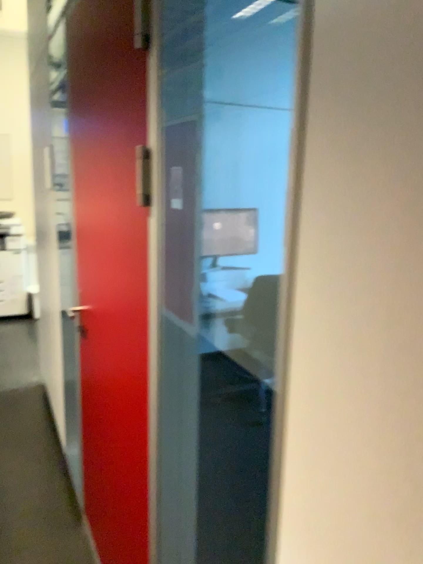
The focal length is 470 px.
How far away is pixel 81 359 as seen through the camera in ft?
6.67

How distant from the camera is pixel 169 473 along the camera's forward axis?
107 cm

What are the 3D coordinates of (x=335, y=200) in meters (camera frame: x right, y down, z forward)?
(0.12, -0.07, 0.45)

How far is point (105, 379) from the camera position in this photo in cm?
164

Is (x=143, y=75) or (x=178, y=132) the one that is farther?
(x=143, y=75)

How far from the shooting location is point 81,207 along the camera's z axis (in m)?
1.76

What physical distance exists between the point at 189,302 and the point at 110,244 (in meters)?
0.51

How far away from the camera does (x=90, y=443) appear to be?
2.03 m

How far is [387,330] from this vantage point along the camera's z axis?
41 centimetres

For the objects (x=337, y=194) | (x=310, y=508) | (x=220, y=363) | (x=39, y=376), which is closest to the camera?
(x=337, y=194)

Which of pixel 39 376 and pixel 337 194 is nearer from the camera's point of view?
pixel 337 194

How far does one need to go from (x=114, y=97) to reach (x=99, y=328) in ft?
2.60

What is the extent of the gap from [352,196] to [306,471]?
300 mm

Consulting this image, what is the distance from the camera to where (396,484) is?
0.41 meters

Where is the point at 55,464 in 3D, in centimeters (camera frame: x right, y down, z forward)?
(-85, 103, 258)

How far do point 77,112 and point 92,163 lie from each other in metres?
0.27

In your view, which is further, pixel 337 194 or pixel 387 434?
pixel 337 194

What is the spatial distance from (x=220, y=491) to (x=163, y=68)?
93cm

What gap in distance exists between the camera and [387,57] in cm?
40

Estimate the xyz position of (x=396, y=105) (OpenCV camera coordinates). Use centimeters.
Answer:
(15, -14, 39)

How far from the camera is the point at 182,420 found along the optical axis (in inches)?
40.6

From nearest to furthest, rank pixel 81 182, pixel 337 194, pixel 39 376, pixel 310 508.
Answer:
1. pixel 337 194
2. pixel 310 508
3. pixel 81 182
4. pixel 39 376

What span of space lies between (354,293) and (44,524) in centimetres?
221
